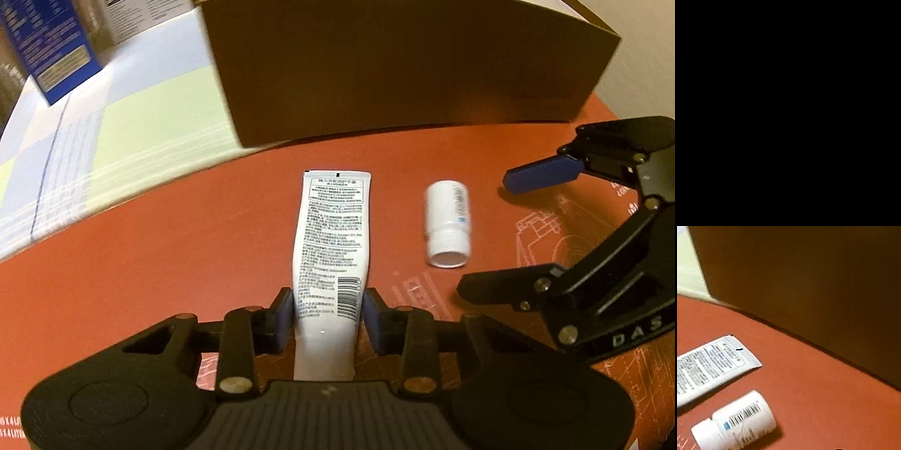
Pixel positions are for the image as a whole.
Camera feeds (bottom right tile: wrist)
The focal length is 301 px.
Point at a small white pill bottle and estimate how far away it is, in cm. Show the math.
Position in the image: (736, 425)
Opposite edges: (699, 447), (769, 407)
Apparent size = sqrt((769 - 699)**2 + (447 - 407)**2) = 81 px
True size ~ 4.6 cm
Depth = focal length * true size / apparent size = 301 * 4.6 / 81 = 17.1 cm
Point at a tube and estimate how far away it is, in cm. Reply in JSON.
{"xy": [692, 373], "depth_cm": 22.0}
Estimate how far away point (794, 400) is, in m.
0.20
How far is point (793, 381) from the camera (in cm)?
21.2
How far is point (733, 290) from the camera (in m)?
0.25
